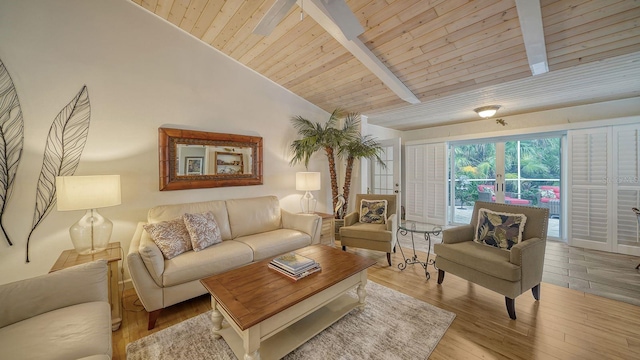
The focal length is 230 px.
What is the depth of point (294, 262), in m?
1.923
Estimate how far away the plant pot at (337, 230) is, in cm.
410.5
